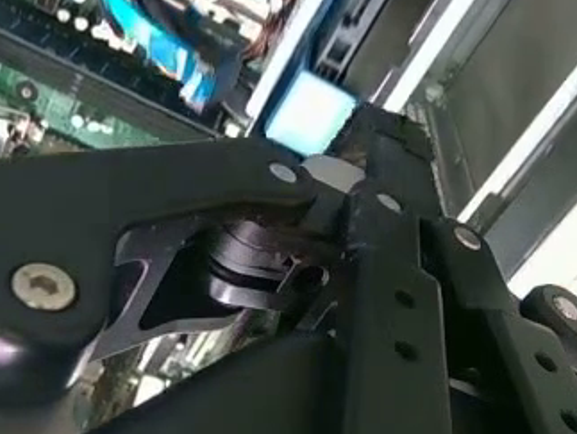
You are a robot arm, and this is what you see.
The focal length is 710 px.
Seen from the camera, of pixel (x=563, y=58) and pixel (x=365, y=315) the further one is pixel (x=563, y=58).
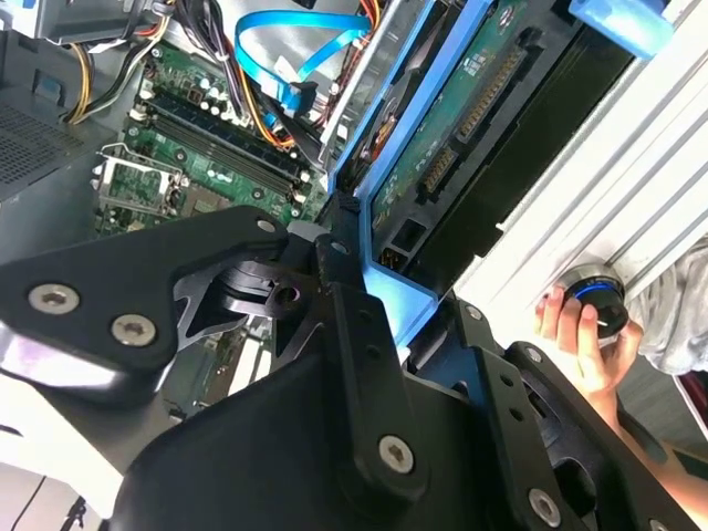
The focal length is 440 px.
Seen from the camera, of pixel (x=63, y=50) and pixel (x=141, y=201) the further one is pixel (x=141, y=201).
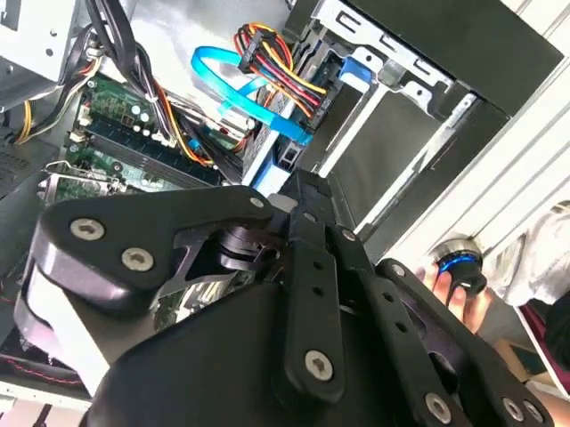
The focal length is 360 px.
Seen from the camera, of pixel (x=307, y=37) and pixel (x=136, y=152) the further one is pixel (x=136, y=152).
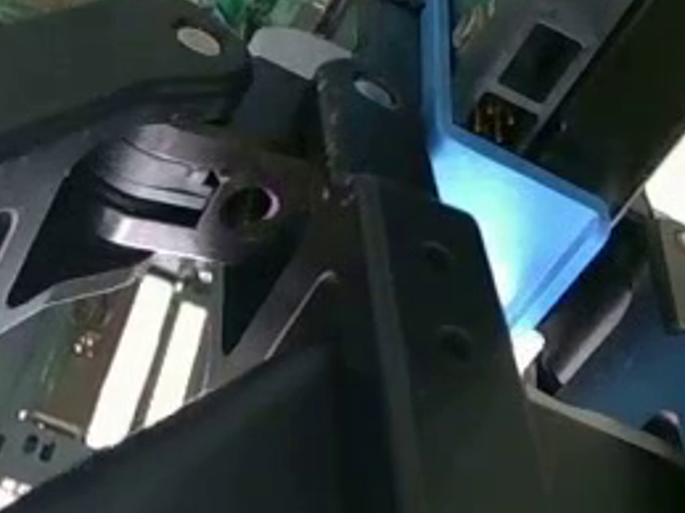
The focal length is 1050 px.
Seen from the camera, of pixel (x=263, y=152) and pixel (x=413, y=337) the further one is pixel (x=263, y=152).
